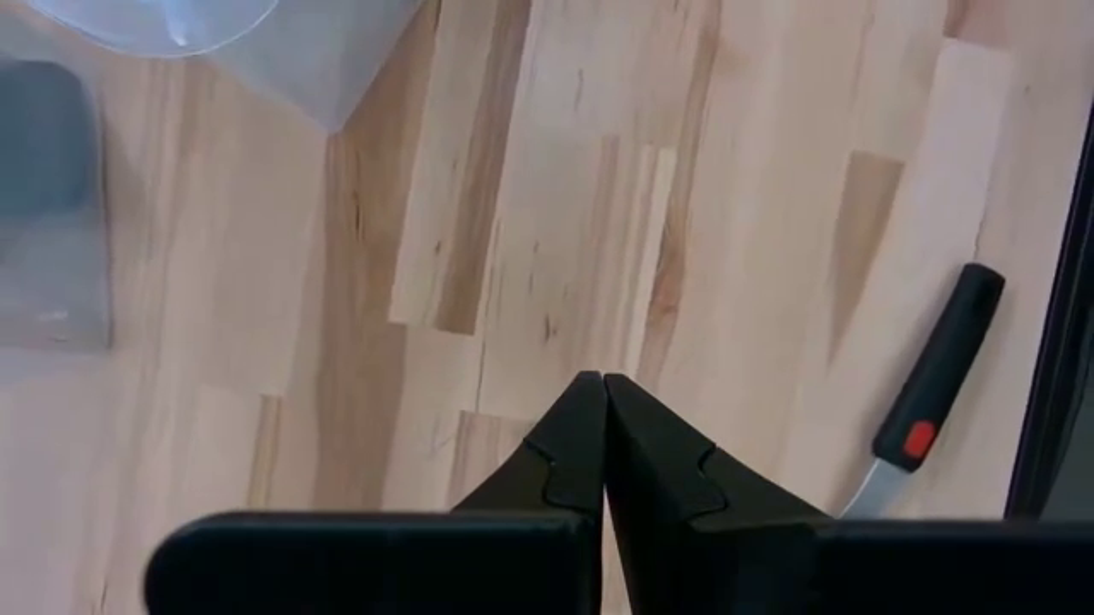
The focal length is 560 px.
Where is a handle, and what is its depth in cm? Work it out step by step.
Pixel: (906, 436)
Edges: (892, 463), (992, 271)
Apparent size = √((992 - 892)² + (463 - 271)²) = 216 px
Actual size ≈ 11.8 cm
Distance from the camera = focal length · actual size / apparent size = 560 · 11.8 / 216 = 30.6 cm
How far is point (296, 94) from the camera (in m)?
0.27
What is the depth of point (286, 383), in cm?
27.9
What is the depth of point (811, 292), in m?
0.30
